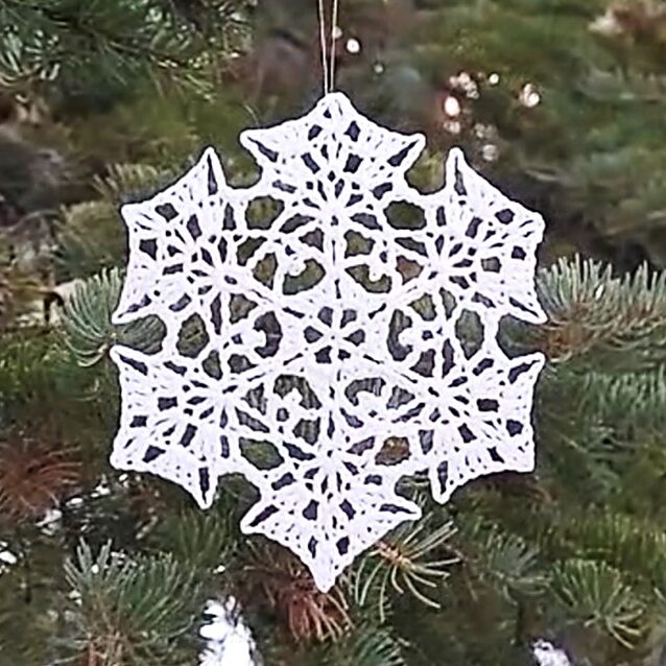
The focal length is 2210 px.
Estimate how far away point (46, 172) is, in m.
0.789
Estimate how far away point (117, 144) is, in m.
0.779
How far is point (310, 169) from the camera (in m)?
0.608
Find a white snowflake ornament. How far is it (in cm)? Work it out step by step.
Position in the image: (329, 331)
Edge pixels: (195, 498), (462, 160)
Size in the image = sqrt((462 - 195)^2 + (498 - 160)^2) = 431 px
True size ≈ 11.7 cm
Depth = focal length * true size / size in the image = 2210 * 11.7 / 431 = 60.0 cm
